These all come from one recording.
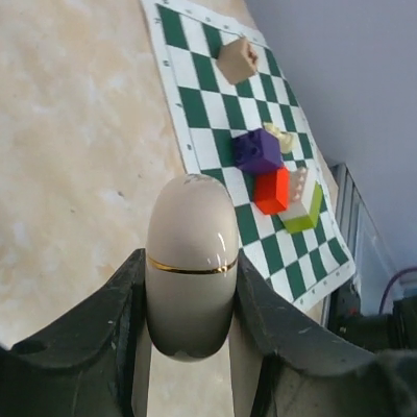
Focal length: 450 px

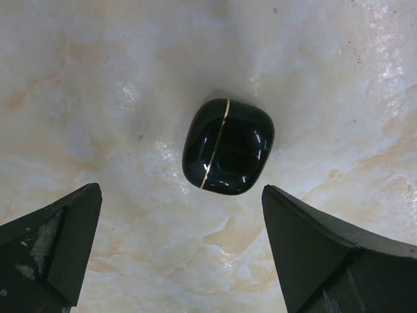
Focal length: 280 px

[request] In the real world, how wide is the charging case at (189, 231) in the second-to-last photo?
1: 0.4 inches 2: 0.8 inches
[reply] 2
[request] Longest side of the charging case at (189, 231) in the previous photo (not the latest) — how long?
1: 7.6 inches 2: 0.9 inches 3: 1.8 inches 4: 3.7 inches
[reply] 3
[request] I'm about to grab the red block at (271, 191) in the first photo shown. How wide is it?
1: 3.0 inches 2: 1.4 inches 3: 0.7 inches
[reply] 2
